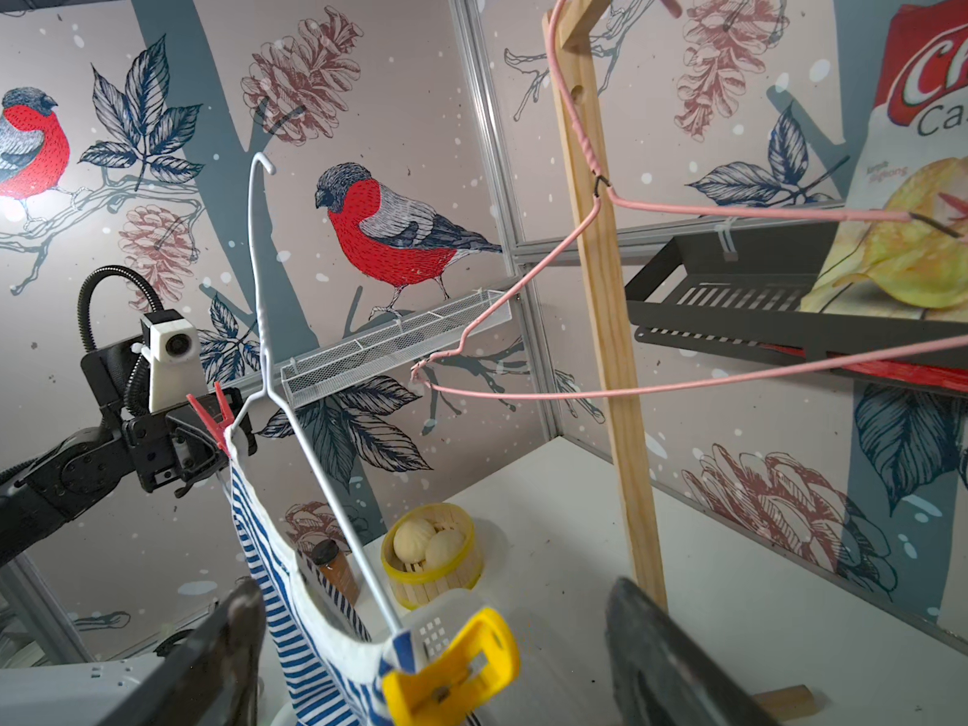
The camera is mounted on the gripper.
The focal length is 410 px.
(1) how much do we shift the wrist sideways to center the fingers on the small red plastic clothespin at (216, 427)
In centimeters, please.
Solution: 16.9 centimeters left
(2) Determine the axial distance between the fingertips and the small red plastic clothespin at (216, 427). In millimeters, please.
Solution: Around 201 millimeters
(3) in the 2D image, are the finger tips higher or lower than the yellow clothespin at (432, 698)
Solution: Higher
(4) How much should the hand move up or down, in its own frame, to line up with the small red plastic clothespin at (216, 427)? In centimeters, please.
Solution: 9.6 centimeters down
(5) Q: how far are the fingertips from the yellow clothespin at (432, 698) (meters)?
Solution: Around 0.017 meters
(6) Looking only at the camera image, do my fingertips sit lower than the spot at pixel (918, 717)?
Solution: No
